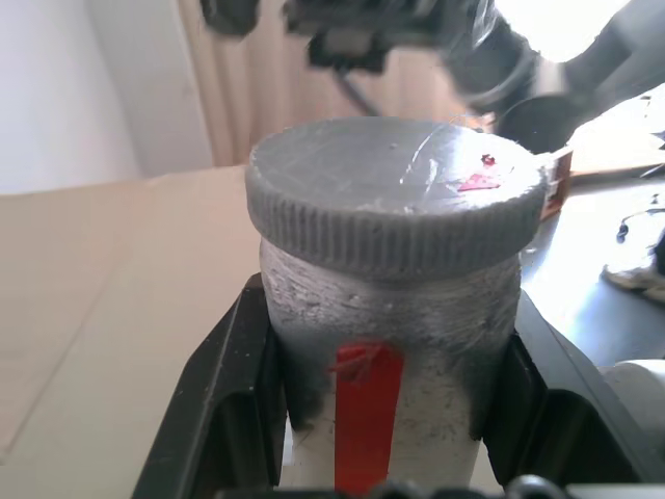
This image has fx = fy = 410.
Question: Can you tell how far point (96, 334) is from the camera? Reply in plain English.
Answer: The distance between the lens and point (96, 334) is 33.5 cm.

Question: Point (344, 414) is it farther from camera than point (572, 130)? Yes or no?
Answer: no

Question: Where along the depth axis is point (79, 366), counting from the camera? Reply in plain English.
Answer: Point (79, 366) lies at roughly 30.5 cm from the camera.

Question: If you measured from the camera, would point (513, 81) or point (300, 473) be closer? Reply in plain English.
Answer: Looking at point (513, 81) and point (300, 473), what sits nearer the lens is point (300, 473).

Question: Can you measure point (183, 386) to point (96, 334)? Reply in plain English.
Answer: The estimated distance from point (96, 334) to point (183, 386) is 32.9 cm.

